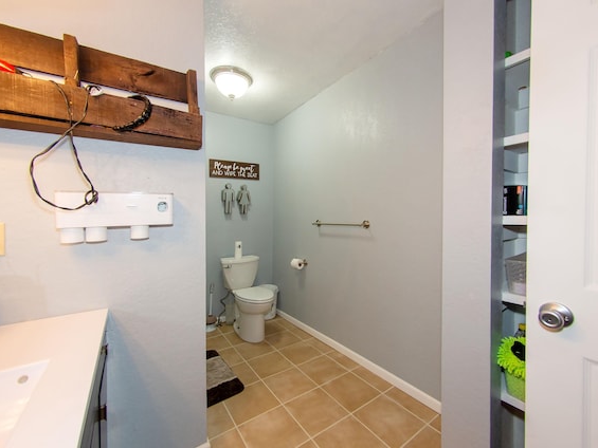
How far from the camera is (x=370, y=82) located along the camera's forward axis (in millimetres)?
1975

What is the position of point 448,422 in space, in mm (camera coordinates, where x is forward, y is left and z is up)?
(1116, -672, -892)

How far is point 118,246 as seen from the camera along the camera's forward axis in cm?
113

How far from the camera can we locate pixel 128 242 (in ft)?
3.78

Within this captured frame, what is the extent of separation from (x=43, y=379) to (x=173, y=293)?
62 cm

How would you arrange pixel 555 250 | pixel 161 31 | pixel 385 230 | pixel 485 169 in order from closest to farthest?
pixel 555 250, pixel 485 169, pixel 161 31, pixel 385 230

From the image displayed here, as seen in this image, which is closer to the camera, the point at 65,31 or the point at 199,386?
the point at 65,31

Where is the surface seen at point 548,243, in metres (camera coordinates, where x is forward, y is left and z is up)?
(0.80, -0.81, -0.06)

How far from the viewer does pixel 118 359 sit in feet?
3.71

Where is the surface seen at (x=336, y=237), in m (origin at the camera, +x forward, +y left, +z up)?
(2.36, -0.35, -0.12)

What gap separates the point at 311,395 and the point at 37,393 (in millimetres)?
1607

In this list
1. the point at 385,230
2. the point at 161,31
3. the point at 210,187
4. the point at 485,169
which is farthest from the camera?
the point at 210,187

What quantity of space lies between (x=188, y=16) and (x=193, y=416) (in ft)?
6.65

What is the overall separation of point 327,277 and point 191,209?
1.56 metres

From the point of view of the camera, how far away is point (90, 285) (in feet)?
3.53

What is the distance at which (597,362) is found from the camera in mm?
718

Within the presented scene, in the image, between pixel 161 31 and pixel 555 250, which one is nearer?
pixel 555 250

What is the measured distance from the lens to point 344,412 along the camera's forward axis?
1.62 metres

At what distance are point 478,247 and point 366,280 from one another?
1.13m

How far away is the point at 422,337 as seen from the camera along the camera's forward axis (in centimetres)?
168

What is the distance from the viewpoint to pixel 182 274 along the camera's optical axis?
1.27 meters

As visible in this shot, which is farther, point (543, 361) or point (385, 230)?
point (385, 230)

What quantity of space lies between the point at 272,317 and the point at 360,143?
227 centimetres
